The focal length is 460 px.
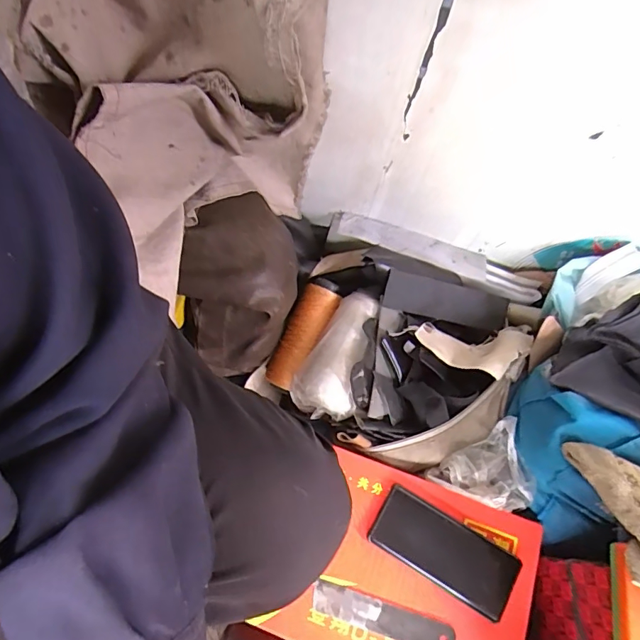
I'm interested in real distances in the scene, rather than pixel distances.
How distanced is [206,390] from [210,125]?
38.5 centimetres

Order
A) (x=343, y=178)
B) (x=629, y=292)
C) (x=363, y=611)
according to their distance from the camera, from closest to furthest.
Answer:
(x=363, y=611), (x=629, y=292), (x=343, y=178)

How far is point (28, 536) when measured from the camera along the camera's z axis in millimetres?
206

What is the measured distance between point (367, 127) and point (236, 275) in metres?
0.235

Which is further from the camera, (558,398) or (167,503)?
(558,398)

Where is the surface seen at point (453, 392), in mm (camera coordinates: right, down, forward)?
(167, 93, 609)

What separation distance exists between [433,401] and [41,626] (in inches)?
18.57

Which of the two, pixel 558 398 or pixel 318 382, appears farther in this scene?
pixel 318 382

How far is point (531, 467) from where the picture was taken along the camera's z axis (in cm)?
56.3

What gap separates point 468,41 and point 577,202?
237 millimetres

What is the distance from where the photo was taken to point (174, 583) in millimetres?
219

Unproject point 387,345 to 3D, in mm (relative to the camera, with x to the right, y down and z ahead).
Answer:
(82, 33, 594)

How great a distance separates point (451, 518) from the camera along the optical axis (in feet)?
1.828

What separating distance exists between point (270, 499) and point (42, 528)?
127mm

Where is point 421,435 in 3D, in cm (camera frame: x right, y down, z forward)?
(12.3, 14.4, 58.4)

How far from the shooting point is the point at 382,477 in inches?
22.49

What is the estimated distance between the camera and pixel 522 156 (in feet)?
1.818

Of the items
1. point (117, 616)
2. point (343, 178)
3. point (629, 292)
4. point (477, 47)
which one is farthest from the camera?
point (343, 178)

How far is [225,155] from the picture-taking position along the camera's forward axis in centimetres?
60.2

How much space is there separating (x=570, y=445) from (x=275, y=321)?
0.353 metres

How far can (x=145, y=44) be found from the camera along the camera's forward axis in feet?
1.923

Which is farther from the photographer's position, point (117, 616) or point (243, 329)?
point (243, 329)

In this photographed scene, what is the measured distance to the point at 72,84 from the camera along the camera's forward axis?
47.3 cm
